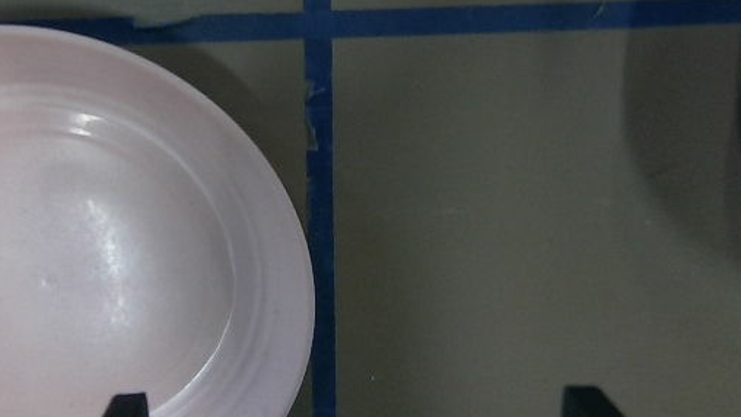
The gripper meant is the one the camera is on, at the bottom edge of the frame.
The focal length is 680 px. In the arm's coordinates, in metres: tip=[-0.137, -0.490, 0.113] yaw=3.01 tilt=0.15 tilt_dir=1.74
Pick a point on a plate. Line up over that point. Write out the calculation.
Plate: at (59, 234)
Spot straight below the gripper: (318, 238)
Error right in the image ≈ -0.100 m
Error up in the image ≈ 0.006 m
Image right, in the arm's axes = (cos(yaw), sin(yaw)) = (cos(3.01), sin(3.01)) = (-0.991, 0.131)
Image up, in the arm's axes = (-sin(yaw), cos(yaw)) = (-0.131, -0.991)
Move = error right × image right + error up × image up = -0.100 × (-0.991, 0.131) + 0.006 × (-0.131, -0.991) = (0.098, -0.019) m
Target = tip + move = (-0.137, -0.490) + (0.098, -0.019) = (-0.039, -0.509) m
Length of the move = √(0.098² + (-0.019)²) = 0.100 m
Already lined up (within 0.02 m)? 0.100 ≥ 0.02, so no
